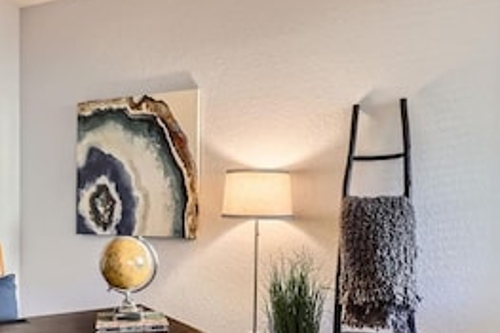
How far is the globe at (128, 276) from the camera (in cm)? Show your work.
Edge pixels: (128, 235), (128, 315)
Real size: about 28.3 cm
Apparent size = 315 - 235 = 80 px
Focal length: about 500 px
Distance from the camera = focal length * real size / apparent size = 500 * 28.3 / 80 = 176.9 cm
